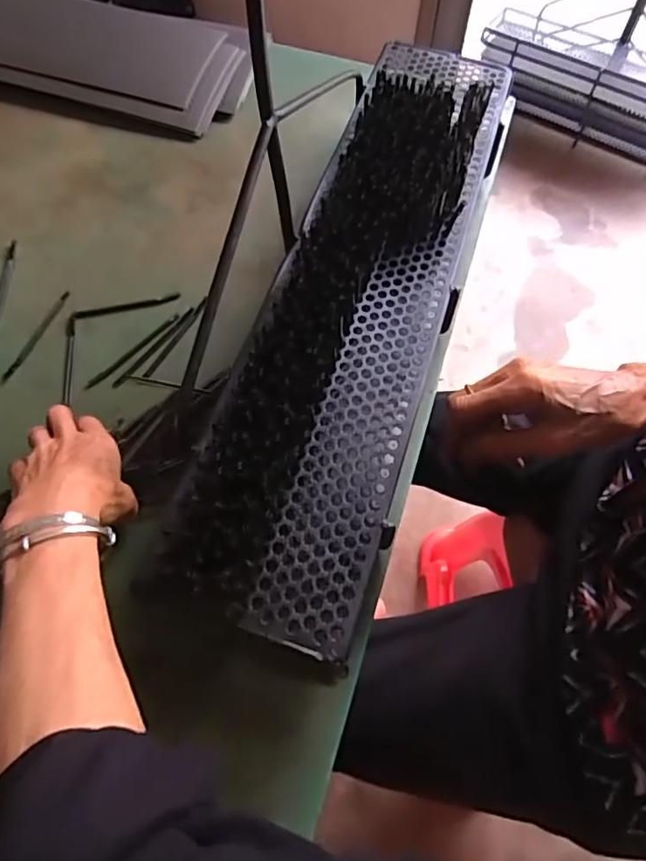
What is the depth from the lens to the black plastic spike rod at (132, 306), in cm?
56.5
